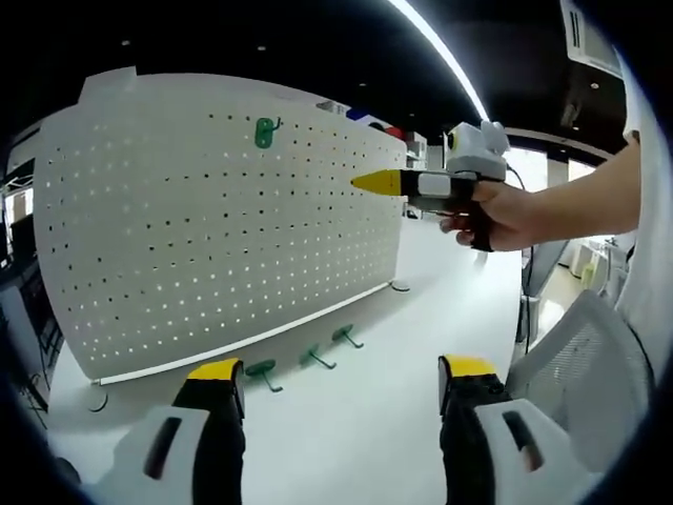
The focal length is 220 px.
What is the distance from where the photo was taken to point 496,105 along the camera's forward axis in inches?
97.70

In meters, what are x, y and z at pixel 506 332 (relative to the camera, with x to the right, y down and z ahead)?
(0.352, 0.159, 0.351)

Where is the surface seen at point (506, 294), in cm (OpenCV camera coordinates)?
(50.3, 11.0, 52.6)

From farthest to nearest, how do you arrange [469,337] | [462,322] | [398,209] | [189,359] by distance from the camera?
[398,209], [462,322], [469,337], [189,359]

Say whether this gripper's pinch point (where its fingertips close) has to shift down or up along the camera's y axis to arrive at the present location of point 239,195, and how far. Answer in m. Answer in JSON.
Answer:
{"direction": "up", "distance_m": 0.131}

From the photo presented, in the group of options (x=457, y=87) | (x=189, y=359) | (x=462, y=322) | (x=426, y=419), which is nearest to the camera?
(x=426, y=419)

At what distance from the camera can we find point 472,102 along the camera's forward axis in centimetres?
225.2

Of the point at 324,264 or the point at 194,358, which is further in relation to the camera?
the point at 324,264

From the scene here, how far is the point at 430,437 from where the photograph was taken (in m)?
0.173

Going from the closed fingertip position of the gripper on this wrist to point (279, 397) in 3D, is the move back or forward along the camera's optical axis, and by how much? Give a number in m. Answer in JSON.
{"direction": "forward", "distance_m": 0.108}

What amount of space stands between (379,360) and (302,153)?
335mm

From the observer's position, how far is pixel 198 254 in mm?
240

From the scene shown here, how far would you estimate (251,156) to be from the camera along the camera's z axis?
256 millimetres

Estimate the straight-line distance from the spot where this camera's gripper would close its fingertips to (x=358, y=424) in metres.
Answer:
0.160

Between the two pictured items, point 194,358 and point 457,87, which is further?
point 457,87

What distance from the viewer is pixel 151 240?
19.1 cm

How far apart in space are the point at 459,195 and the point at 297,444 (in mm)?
312

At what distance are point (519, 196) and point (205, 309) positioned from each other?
413 mm

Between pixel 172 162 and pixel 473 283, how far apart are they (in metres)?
0.767

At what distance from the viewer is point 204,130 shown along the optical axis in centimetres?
20.0

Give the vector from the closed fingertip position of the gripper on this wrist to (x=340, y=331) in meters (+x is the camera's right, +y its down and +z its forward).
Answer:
(0.004, 0.073, 0.232)

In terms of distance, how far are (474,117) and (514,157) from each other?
5.271 ft

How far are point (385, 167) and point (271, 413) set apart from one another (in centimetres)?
48.9

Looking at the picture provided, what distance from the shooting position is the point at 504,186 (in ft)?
0.603

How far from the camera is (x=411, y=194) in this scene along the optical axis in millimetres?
208

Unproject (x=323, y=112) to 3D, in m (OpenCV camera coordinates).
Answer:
(-0.026, -0.237, 0.307)

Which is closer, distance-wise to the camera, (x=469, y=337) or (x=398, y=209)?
(x=469, y=337)
